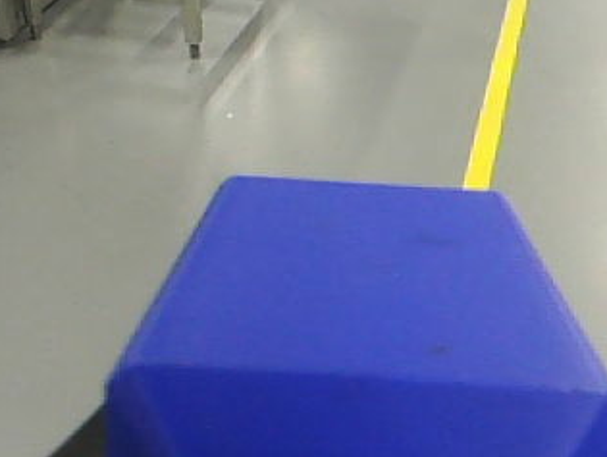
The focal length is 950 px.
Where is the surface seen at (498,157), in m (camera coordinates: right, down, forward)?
(0.443, -0.162, 2.149)

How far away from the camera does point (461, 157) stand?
7.056 ft

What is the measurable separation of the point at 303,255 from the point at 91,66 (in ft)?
8.327

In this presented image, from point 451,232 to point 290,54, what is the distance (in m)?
2.542

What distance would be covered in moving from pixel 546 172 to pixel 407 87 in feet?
1.661

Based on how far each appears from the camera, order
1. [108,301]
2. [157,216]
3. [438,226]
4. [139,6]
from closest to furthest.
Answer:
[438,226], [108,301], [157,216], [139,6]

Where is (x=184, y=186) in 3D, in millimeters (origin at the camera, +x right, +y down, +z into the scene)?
(-254, -91, 2058)

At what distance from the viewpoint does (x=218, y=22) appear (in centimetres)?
280.4

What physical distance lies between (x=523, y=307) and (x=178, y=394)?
0.037 metres

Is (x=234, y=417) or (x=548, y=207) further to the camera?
(x=548, y=207)

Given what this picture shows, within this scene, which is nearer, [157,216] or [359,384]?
[359,384]

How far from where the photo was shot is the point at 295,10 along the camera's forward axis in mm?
2873

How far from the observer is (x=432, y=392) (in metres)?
0.085

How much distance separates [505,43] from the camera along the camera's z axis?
2673 millimetres

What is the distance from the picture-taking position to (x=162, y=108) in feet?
7.714

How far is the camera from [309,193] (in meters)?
0.143

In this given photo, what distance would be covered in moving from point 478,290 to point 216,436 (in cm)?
3.6

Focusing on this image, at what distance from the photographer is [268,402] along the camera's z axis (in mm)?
84

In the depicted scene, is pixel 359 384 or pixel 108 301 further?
pixel 108 301

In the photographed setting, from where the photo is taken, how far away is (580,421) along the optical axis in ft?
0.267

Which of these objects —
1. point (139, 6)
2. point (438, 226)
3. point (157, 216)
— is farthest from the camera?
point (139, 6)

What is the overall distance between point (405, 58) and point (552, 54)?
16.23 inches

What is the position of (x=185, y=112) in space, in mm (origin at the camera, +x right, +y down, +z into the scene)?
(-283, -281, 2332)
